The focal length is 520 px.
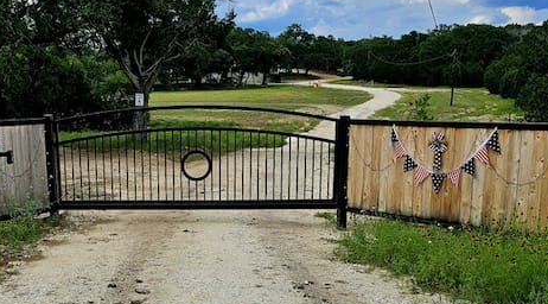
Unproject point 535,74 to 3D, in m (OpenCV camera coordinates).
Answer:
(12.71, -3.90, 27.29)

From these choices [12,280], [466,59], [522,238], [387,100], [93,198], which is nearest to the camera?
[12,280]

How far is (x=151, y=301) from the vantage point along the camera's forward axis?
4.36m

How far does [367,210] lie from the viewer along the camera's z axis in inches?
286

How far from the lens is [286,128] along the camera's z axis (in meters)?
23.2

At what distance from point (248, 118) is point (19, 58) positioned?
15592 millimetres

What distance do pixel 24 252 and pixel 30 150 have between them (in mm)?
1683

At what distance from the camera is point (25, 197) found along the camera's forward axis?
6.85 metres

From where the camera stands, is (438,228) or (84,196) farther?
(84,196)

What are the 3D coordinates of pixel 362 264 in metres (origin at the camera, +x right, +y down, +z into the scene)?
(0.91, 1.19, 5.79)

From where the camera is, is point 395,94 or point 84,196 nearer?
point 84,196

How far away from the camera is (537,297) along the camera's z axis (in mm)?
4328

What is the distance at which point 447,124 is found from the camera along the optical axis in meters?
6.55

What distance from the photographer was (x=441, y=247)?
5.48m

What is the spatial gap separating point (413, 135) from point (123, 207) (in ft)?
13.3

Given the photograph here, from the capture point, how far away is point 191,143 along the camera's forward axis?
18.3 metres

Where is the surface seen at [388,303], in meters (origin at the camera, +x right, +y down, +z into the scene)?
(0.93, 1.26, 4.61)

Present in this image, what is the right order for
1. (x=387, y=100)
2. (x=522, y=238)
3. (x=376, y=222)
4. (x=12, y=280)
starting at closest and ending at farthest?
(x=12, y=280), (x=522, y=238), (x=376, y=222), (x=387, y=100)

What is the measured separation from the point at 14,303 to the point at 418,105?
682 inches

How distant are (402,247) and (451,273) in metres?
0.75

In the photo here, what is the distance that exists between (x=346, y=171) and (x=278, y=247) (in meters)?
1.58

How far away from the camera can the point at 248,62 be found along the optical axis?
76.6 metres

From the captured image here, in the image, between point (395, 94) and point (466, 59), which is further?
point (466, 59)
